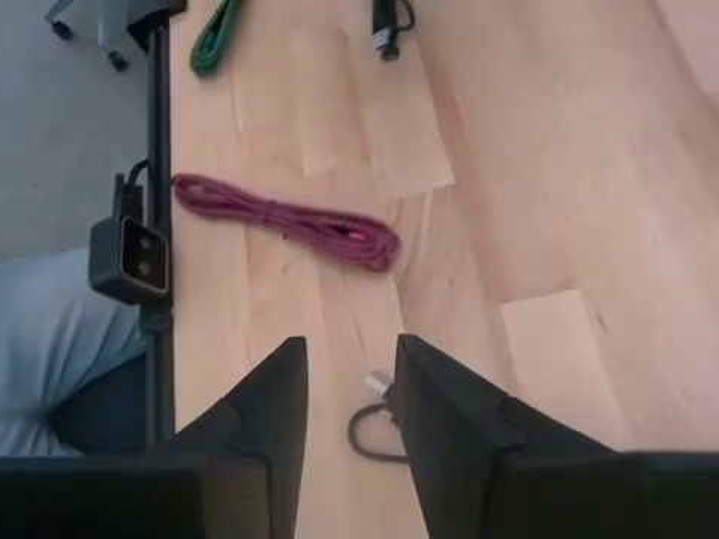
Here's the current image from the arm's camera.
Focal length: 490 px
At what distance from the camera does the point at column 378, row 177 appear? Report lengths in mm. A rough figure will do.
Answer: 316 millimetres.
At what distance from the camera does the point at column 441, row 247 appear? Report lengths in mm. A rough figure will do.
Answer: 291 millimetres.
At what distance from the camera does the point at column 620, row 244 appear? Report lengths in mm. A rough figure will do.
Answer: 269 millimetres.
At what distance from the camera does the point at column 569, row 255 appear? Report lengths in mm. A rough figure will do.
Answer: 273 millimetres.
